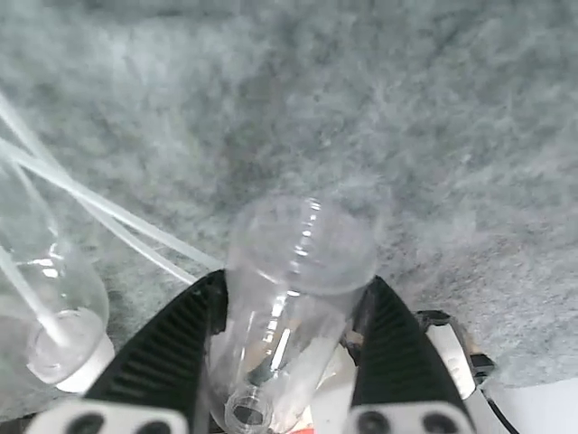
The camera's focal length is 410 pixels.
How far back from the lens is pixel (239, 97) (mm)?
105 mm
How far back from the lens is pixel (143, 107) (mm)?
102 mm
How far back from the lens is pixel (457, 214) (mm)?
145 mm
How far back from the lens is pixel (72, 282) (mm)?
132 mm
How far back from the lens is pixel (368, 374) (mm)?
92 mm
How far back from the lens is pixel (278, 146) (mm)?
116 mm
